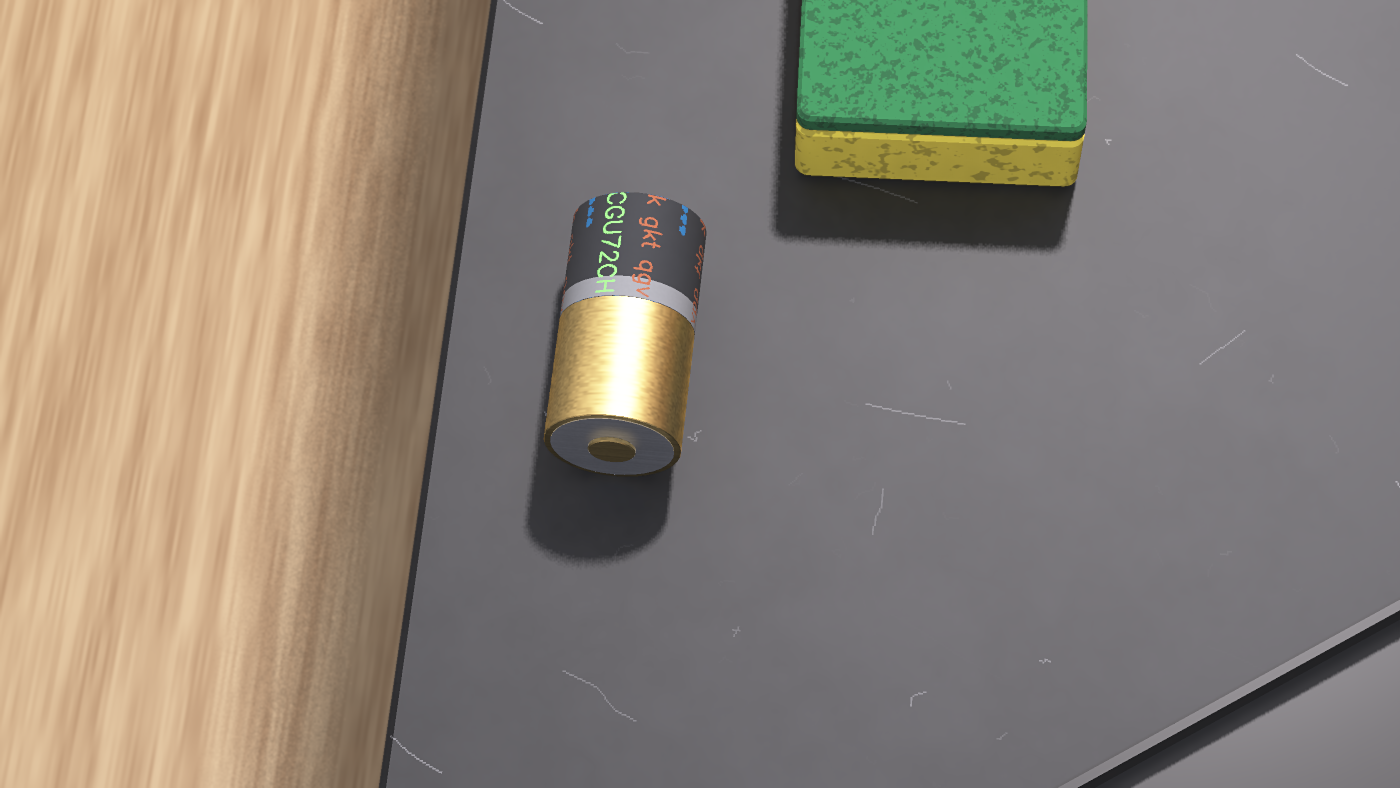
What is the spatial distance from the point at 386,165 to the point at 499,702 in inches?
31.95

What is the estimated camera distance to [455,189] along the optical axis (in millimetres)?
1636

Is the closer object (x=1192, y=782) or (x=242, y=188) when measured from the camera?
(x=1192, y=782)

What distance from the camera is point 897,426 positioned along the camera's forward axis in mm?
887

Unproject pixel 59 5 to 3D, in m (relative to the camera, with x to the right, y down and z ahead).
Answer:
(-0.296, -0.179, 1.681)

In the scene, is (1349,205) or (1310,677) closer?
(1310,677)

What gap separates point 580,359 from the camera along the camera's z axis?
862mm

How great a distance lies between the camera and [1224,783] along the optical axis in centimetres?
84.1

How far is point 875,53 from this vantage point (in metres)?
0.902

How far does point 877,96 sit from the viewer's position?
89.6 centimetres

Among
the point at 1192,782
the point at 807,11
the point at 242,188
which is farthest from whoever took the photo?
the point at 242,188

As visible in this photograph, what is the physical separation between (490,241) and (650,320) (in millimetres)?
65

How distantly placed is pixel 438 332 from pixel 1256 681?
2.629 feet

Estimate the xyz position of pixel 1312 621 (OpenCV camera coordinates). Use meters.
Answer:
(0.145, 0.054, 0.863)

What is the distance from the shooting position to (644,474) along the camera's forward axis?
879 millimetres

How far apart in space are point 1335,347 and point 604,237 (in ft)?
0.599

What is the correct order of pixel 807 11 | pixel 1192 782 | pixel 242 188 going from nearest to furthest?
pixel 1192 782, pixel 807 11, pixel 242 188

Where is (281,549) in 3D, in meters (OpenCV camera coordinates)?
(-0.179, 0.066, 1.555)

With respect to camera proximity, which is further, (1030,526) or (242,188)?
(242,188)

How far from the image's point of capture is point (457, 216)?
1629 millimetres

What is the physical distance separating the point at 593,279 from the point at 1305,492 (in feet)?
0.588

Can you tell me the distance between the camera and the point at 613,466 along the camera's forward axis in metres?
0.876

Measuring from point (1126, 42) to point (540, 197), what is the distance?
15.7 centimetres
